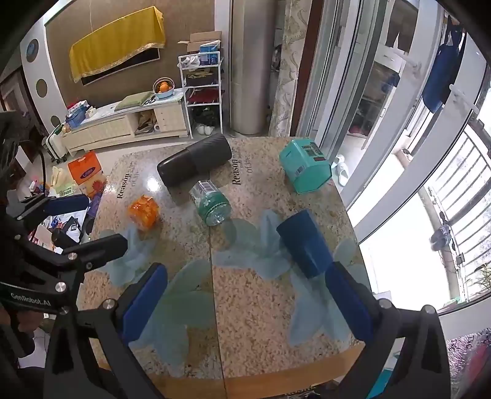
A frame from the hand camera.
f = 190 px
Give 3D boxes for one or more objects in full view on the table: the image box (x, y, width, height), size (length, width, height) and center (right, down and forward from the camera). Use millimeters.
- orange plastic package: [128, 195, 31, 36]; [60, 52, 64]; [-211, 32, 362] mm
- green glass jar: [189, 180, 42, 46]; [83, 57, 65]; [-73, 13, 379] mm
- teal green box: [279, 138, 53, 55]; [104, 91, 99]; [137, -73, 424] mm
- black cylindrical bottle: [157, 133, 75, 54]; [172, 60, 76]; [-119, -81, 436] mm

